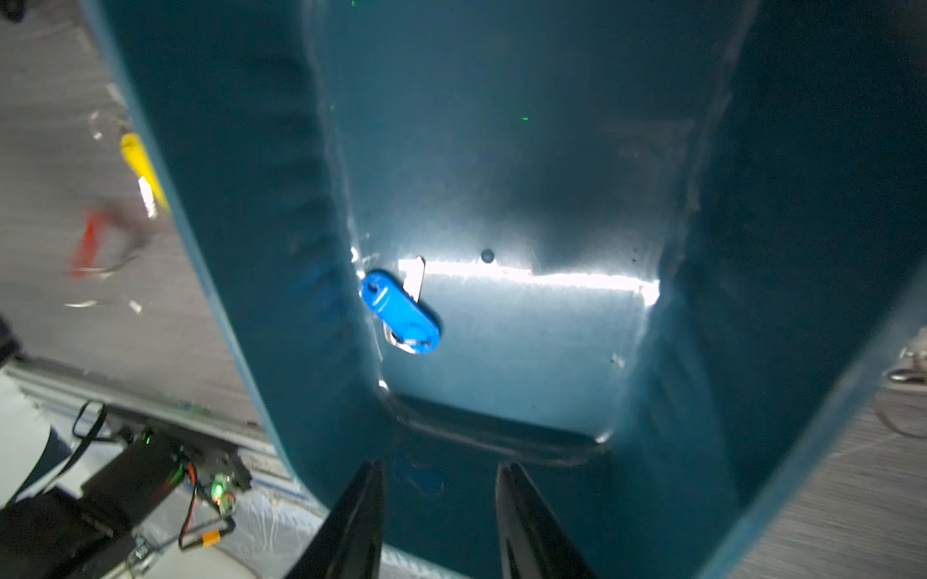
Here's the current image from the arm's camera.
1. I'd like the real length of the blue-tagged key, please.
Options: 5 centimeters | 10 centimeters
5 centimeters
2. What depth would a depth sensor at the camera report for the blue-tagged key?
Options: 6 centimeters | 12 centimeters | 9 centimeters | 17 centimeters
17 centimeters
